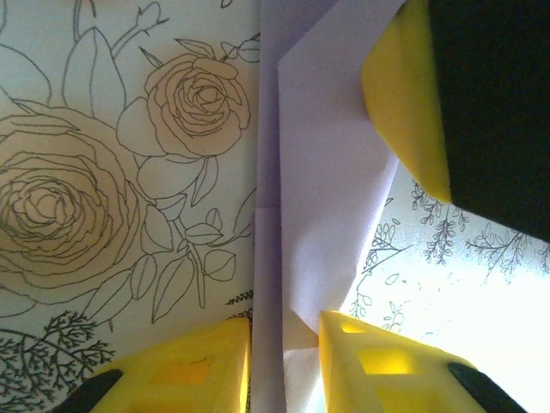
> Which one is farther, camera-wise: the paper located at (x=268, y=284) or the point at (x=181, y=392)?
Options: the point at (x=181, y=392) | the paper located at (x=268, y=284)
the paper located at (x=268, y=284)
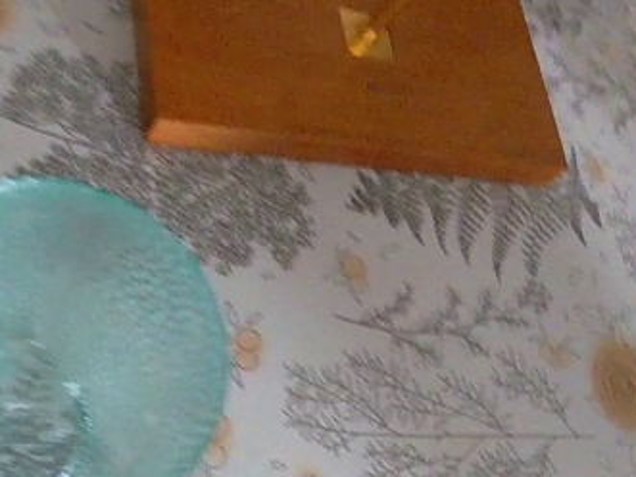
> Which one is farther, camera-wise: the teal cup located at (x=41, y=351) or the point at (x=481, y=316)?
Options: the teal cup located at (x=41, y=351) | the point at (x=481, y=316)
the point at (x=481, y=316)
